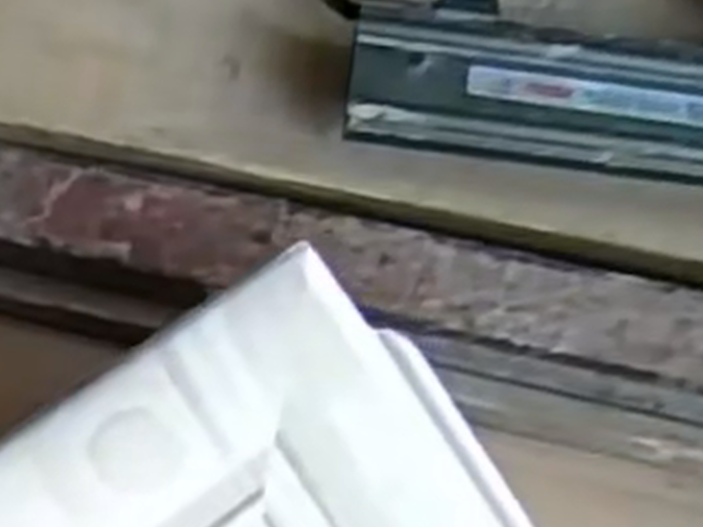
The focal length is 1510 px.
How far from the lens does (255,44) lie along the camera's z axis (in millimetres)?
634

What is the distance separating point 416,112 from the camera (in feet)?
1.933

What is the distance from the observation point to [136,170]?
60.4 cm

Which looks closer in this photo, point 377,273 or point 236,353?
point 236,353

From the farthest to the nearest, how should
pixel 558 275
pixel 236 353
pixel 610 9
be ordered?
pixel 610 9
pixel 558 275
pixel 236 353

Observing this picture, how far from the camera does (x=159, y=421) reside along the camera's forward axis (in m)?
0.486

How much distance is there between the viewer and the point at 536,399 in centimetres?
57.7

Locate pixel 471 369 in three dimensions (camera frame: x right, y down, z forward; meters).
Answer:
(0.046, 0.040, 0.576)

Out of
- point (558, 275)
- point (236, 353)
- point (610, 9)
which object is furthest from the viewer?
point (610, 9)

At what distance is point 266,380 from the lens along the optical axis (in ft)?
1.630

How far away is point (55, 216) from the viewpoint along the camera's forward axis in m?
0.591

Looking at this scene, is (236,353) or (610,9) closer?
(236,353)

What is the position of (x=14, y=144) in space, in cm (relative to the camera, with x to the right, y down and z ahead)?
(-13.5, -4.8, 60.8)

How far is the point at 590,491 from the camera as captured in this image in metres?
0.581

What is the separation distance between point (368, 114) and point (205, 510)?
7.00 inches

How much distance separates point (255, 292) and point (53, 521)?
9.8 cm

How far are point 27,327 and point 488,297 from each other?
189mm

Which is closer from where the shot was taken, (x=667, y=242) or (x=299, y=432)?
(x=299, y=432)

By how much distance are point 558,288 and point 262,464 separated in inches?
5.79

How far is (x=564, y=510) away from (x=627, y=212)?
0.411 ft

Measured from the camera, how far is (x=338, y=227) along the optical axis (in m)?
0.590

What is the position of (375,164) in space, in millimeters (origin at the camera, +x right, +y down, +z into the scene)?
(10, -40, 609)

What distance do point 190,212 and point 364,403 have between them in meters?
0.132
